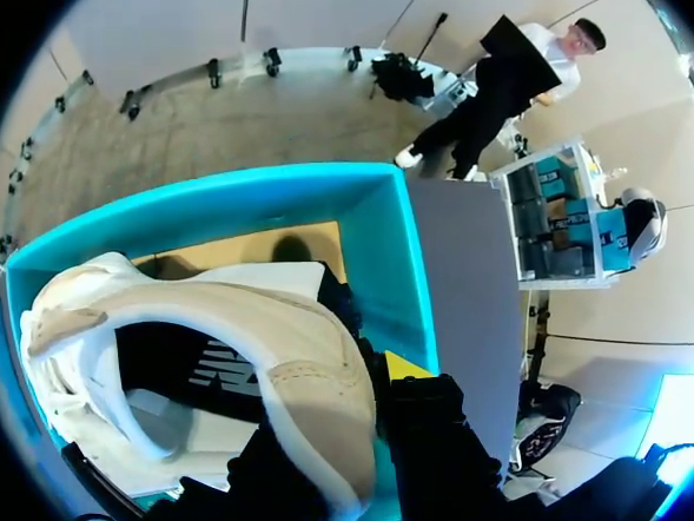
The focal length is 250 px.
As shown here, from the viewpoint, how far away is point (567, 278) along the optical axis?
93.5 cm

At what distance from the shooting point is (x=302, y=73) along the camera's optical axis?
3.591 ft

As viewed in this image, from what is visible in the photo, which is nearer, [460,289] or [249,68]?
[460,289]

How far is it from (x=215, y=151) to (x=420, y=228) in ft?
3.448

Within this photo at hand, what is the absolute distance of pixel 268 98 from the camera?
1.032m

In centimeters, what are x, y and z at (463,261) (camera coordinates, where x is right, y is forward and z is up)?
(17.1, 33.8, -0.1)

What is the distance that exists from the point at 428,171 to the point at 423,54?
891 mm

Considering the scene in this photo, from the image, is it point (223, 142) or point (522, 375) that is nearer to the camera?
point (223, 142)

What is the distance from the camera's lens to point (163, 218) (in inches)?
5.19

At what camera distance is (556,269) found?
1.010 m

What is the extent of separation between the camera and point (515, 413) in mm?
365

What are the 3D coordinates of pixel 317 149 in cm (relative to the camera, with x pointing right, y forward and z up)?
(-14.6, 109.1, 52.7)

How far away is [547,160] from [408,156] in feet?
2.805

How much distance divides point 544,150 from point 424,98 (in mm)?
815

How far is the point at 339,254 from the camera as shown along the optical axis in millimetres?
272

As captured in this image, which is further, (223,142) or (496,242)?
(223,142)

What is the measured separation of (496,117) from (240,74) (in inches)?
51.27

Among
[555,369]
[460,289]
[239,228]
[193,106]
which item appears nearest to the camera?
[239,228]

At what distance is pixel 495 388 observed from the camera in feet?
1.123

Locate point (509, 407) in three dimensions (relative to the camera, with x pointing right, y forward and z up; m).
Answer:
(0.322, 0.357, -0.300)

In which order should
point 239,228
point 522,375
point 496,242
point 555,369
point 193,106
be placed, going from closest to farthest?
point 239,228 → point 496,242 → point 193,106 → point 555,369 → point 522,375

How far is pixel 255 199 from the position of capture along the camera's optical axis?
0.151 m

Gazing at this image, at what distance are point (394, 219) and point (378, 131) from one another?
124.6cm
